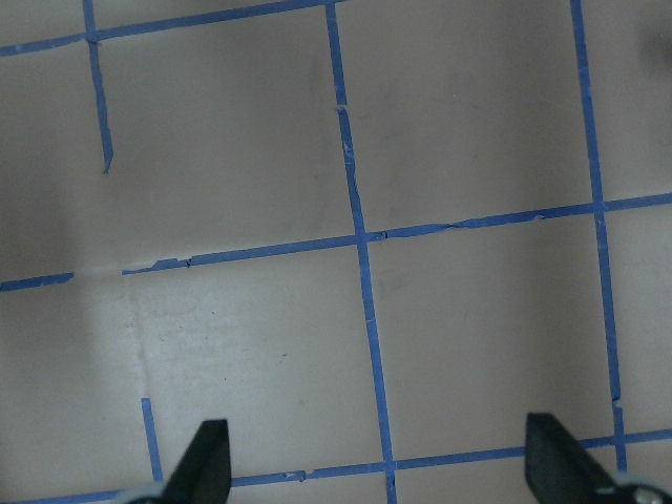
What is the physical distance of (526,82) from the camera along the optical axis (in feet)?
1.551

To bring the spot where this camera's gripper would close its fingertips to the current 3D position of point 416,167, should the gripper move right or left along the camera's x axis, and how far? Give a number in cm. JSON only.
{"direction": "right", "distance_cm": 6.6}

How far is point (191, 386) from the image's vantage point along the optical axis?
51.4cm

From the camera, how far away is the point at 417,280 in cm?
49.6

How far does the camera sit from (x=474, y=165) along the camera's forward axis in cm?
48.3

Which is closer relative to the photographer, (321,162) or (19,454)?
(321,162)

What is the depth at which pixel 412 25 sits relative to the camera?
1.544 ft

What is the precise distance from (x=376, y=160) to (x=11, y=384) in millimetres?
456

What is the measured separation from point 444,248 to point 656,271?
0.213 m

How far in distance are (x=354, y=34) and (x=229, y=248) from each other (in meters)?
0.245

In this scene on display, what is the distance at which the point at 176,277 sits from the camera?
0.505 metres

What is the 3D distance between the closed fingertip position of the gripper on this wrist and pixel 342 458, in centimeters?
38.9

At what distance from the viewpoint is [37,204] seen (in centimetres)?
50.3

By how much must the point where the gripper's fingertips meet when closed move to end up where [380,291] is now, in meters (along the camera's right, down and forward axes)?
(0.032, -0.019, 0.338)

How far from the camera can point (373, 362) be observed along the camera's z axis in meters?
0.506

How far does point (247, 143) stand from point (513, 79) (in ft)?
0.881

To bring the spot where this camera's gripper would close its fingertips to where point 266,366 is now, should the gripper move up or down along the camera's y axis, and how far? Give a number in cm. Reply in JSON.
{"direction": "down", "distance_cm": 6.1}

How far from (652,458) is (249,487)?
424 millimetres

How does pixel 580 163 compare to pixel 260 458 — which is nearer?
pixel 580 163

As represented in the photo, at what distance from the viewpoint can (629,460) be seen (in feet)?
1.660

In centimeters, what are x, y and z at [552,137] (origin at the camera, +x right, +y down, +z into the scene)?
(21.1, -11.4, 47.7)

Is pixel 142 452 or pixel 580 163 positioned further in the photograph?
pixel 142 452

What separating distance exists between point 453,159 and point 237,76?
8.98 inches

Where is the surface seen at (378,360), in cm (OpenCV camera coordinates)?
(4.3, 11.1, 50.5)

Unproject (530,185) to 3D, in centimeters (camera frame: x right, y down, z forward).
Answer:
(19.2, -6.8, 48.3)
